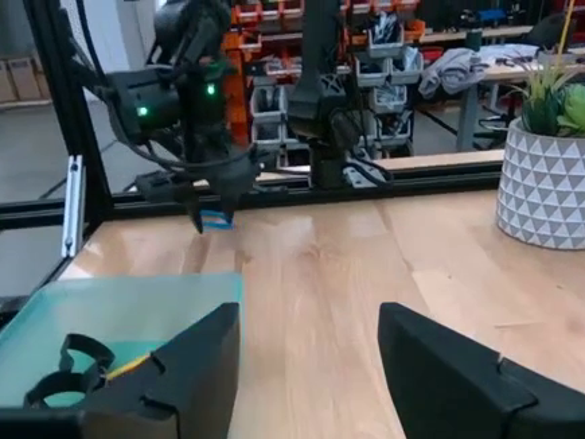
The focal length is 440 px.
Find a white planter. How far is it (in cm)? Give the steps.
Pixel: (569, 175)
Opposite edges: (567, 248), (576, 139)
Apparent size = sqrt((576 - 567)**2 + (248 - 139)**2) = 109 px
True size ~ 11.9 cm
Depth = focal length * true size / apparent size = 440 * 11.9 / 109 = 48.0 cm
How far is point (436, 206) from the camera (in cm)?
61.4
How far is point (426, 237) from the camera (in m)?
0.538
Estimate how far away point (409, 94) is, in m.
2.084
